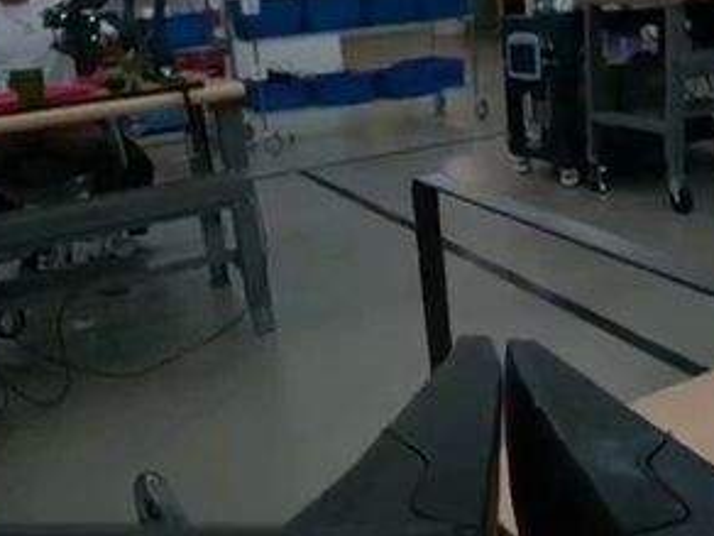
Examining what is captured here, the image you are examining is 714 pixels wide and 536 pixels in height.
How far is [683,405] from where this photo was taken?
37.7 cm

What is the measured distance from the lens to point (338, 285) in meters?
3.013

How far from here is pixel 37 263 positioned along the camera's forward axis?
3004mm

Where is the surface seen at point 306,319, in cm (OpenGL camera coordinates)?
(-16.3, -17.5, -274.8)

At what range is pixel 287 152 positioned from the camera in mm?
4848

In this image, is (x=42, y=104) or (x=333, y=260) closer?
(x=42, y=104)

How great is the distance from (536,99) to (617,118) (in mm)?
495

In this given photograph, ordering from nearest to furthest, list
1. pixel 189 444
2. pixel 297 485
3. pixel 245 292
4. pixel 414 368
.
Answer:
pixel 297 485 < pixel 189 444 < pixel 414 368 < pixel 245 292

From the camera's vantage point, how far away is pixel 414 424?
0.256 ft

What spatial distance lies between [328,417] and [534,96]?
2352 mm

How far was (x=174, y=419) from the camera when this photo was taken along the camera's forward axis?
222.9 cm

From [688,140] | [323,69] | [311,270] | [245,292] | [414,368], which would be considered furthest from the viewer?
[323,69]

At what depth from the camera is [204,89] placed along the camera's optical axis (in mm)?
2286

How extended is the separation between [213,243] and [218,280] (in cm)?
16.1

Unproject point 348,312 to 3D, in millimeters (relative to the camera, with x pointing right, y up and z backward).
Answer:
(-22, -152, -2770)

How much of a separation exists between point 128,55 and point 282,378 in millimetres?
1106

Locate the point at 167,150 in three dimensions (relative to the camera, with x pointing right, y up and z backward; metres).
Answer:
(-0.615, 0.387, -2.678)

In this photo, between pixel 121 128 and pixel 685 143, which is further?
pixel 685 143

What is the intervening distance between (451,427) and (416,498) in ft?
0.047

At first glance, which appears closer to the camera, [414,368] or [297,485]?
[297,485]

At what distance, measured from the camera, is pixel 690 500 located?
0.061m

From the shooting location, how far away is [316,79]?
12.807 feet

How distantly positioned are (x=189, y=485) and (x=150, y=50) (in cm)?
141.8
